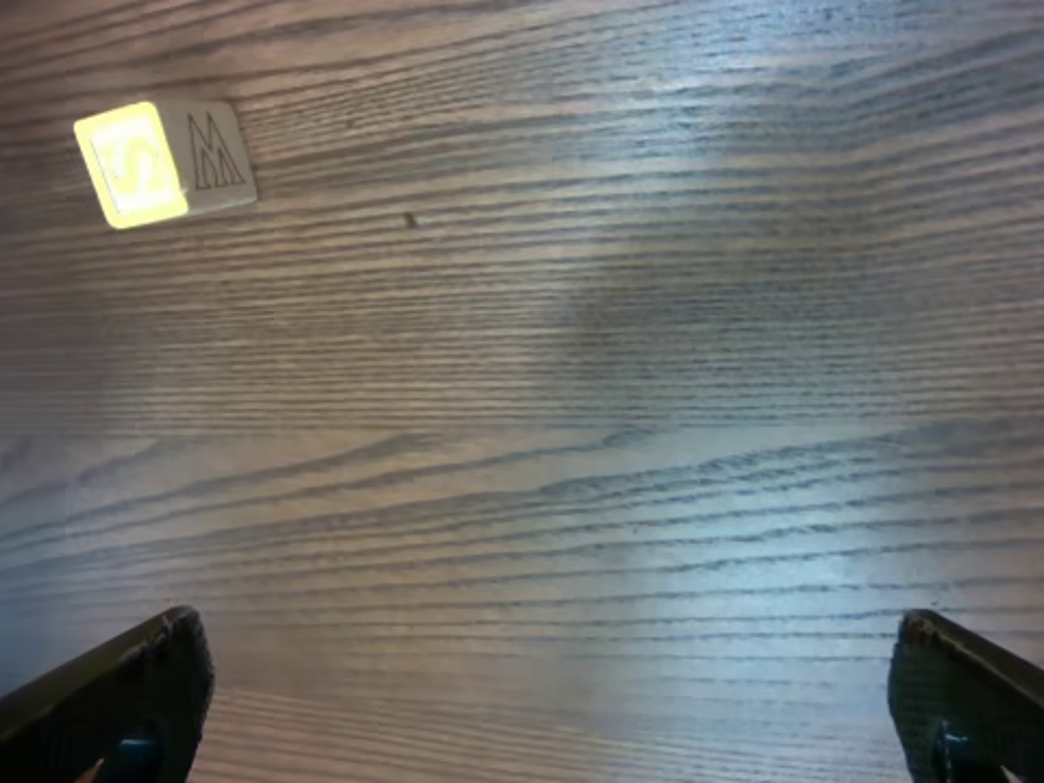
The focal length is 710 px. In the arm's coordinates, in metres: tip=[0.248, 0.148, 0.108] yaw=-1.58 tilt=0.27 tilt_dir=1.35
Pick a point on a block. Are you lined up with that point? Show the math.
Block: at (164, 151)
Where the gripper would land: (656, 365)
Offset right in the picture ≈ -0.130 m
Offset up in the picture ≈ 0.058 m
Picture right, in the arm's axes = (cos(yaw), sin(yaw)) = (cos(-1.58), sin(-1.58)) = (-0.009, -1.000)
Picture up, in the arm's axes = (-sin(yaw), cos(yaw)) = (1.000, -0.009)
Move = offset right * picture right + offset up * picture up = -0.130 * (-0.009, -1.000) + 0.058 * (1.000, -0.009) = (0.059, 0.129) m
Target = tip + move = (0.248, 0.148) + (0.059, 0.129) = (0.307, 0.277) m
Length of the move = sqrt(0.059^2 + 0.129^2) = 0.142 m
Lined up (within 0.02 m)? 0.142 >= 0.02, so no
